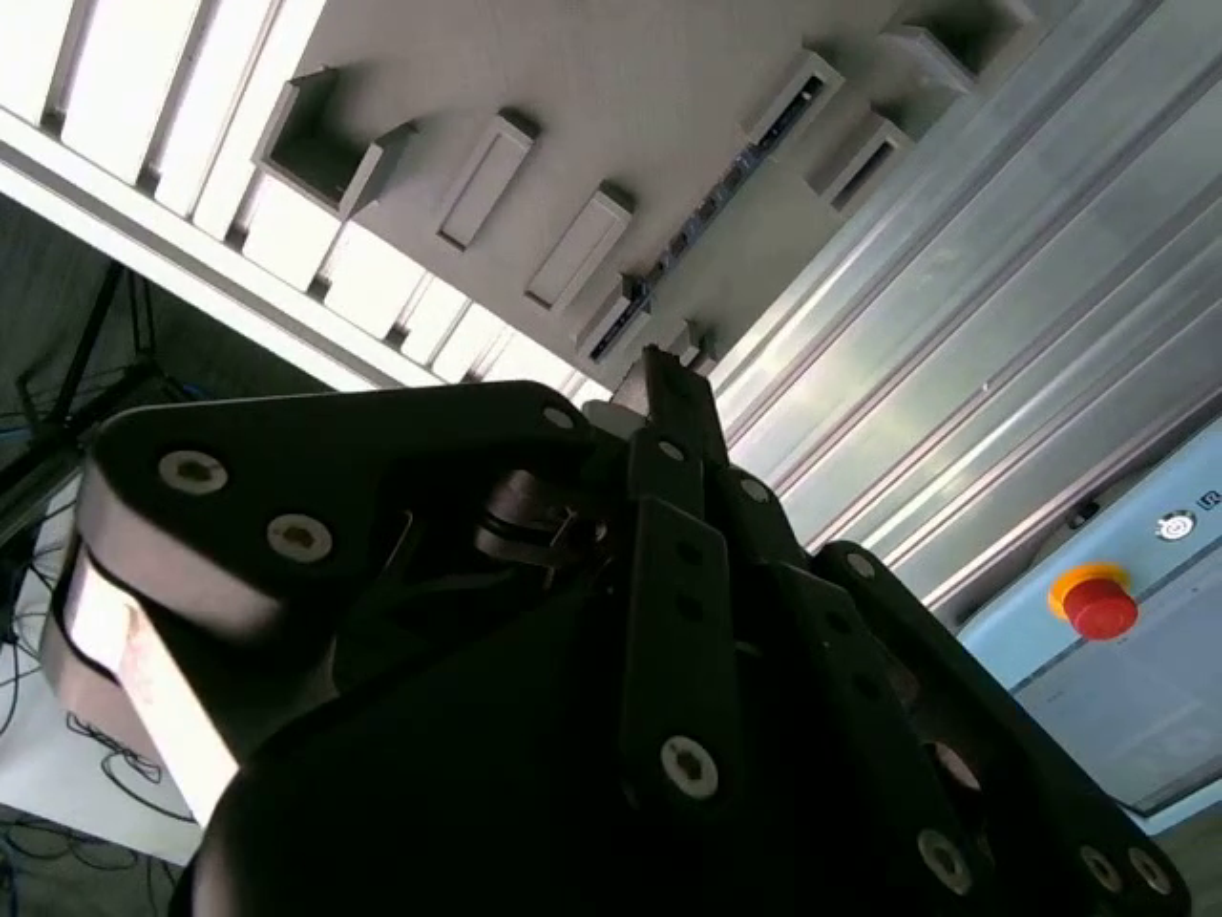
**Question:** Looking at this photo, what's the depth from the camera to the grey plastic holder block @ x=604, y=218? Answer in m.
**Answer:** About 0.301 meters

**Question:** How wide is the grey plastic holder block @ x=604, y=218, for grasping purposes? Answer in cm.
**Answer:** About 1.9 centimeters

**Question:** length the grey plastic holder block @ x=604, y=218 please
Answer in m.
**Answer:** About 0.056 meters

